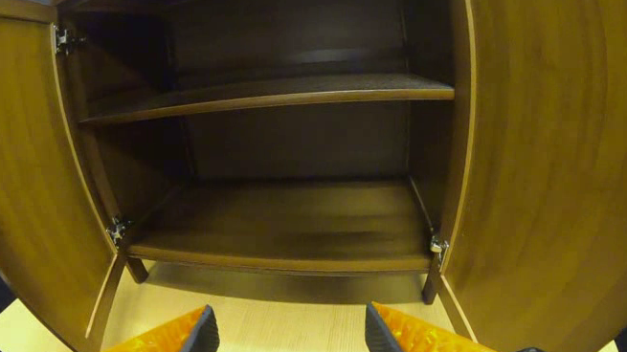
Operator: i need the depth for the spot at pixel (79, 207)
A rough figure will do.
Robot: I'd say 0.38 meters.
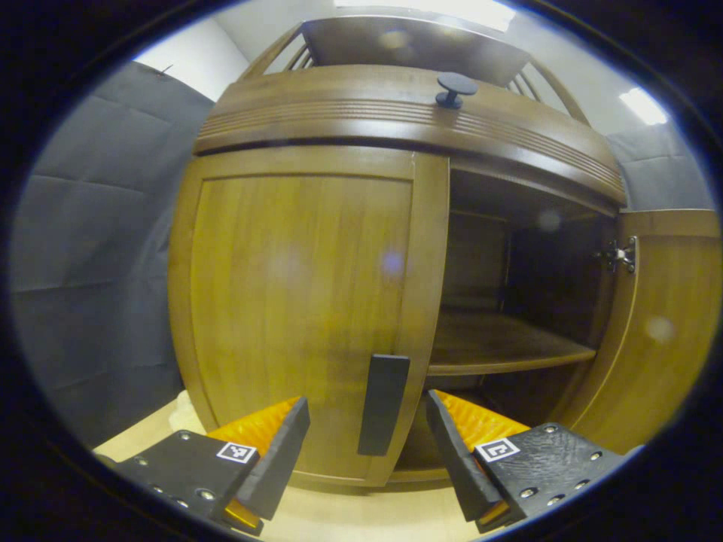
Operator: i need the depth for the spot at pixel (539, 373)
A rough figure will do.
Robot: I'd say 0.35 meters.
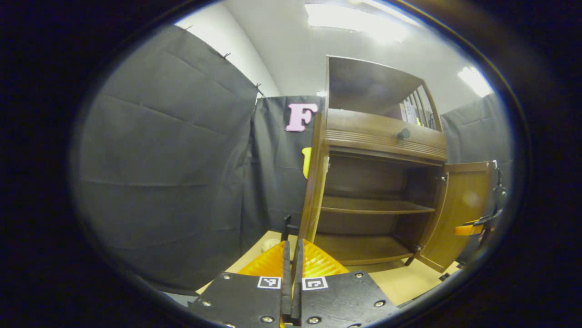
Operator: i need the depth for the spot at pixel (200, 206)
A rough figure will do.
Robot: I'd say 0.80 meters.
